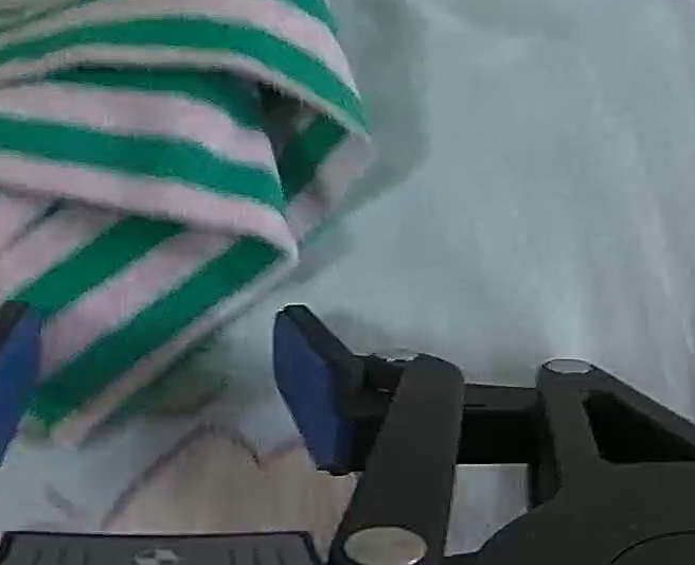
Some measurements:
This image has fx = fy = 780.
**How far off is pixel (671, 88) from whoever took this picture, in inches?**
Around 8.2 in

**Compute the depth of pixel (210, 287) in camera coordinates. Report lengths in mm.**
Around 158 mm

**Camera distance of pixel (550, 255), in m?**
Around 0.186 m

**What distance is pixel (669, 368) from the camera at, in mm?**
Around 169 mm

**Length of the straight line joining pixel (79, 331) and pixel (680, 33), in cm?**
Around 18.7 cm

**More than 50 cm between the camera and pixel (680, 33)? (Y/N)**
N

